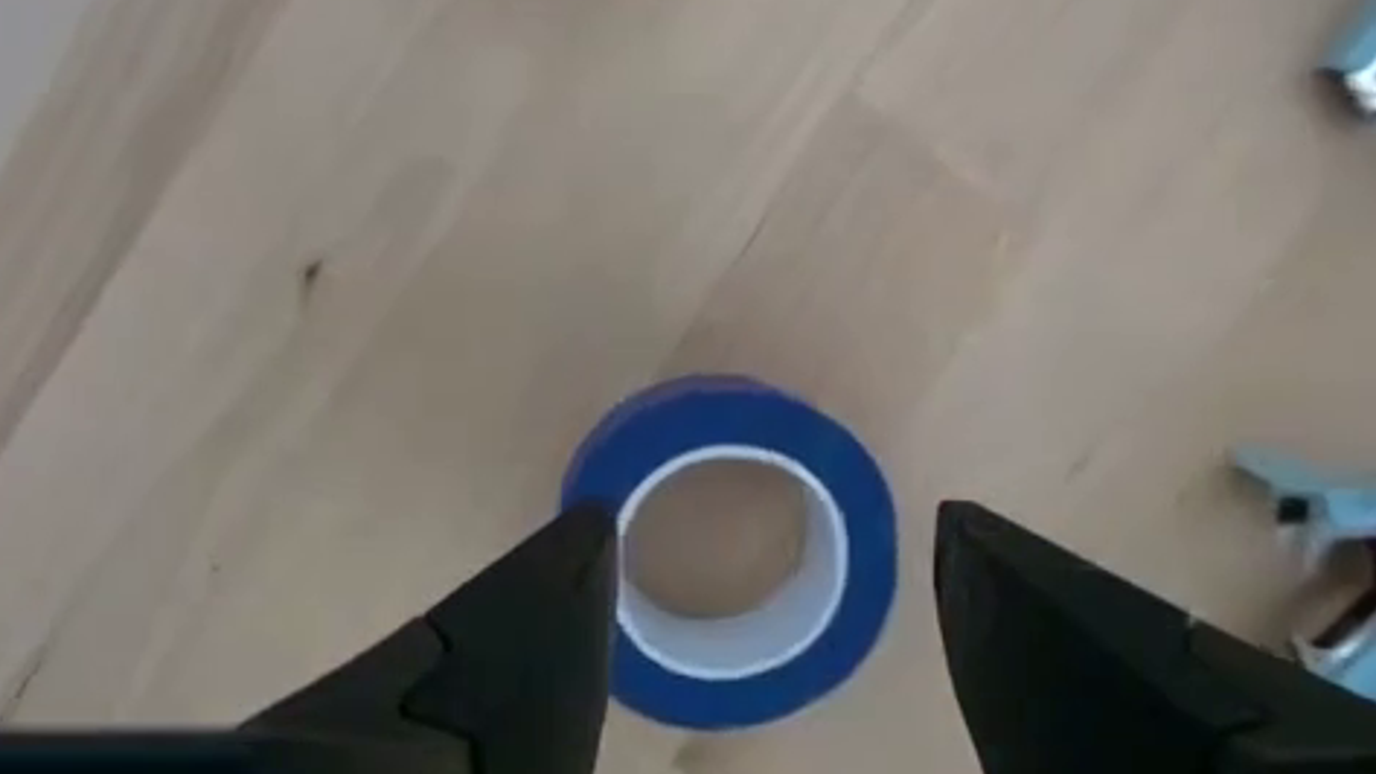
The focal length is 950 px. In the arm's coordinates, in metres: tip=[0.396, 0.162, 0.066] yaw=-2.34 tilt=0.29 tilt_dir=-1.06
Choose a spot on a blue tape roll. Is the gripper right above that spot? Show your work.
Blue tape roll: pixel (734, 554)
Going straight down, the gripper lands at: (732, 462)
Error right in the image ≈ 0.004 m
Error up in the image ≈ -0.023 m
Image right, in the arm's axes = (cos(yaw), sin(yaw)) = (cos(-2.34), sin(-2.34)) = (-0.696, -0.718)
Image up, in the arm's axes = (-sin(yaw), cos(yaw)) = (0.718, -0.696)
Move = error right × image right + error up × image up = 0.004 × (-0.696, -0.718) + (-0.023) × (0.718, -0.696) = (-0.019, 0.013) m
Target = tip + move = (0.396, 0.162) + (-0.019, 0.013) = (0.377, 0.175) m
Distance to move = √((-0.019)² + 0.013²) = 0.023 m
Lined up (within 0.02 m)? 0.023 ≥ 0.02, so no
